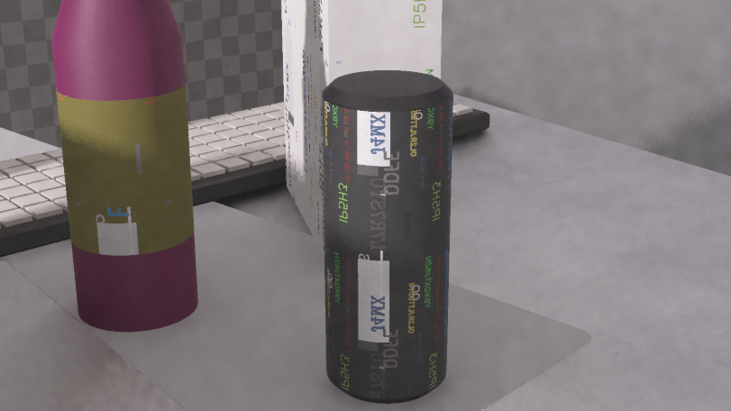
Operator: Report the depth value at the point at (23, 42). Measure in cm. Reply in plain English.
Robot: The depth of the point at (23, 42) is 102.5 cm.
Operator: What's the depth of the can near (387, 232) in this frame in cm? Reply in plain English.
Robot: By my estimate, the can near (387, 232) is 44.5 cm from the camera.
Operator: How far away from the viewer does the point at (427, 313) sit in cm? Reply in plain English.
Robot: The point at (427, 313) has a depth from the camera of 46.3 cm.
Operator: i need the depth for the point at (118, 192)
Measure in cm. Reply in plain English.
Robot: From the viewpoint of this photo, the point at (118, 192) is 51.5 cm away.
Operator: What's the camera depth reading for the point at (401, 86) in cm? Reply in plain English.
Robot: The z-distance from the camera to the point at (401, 86) is 44.4 cm.
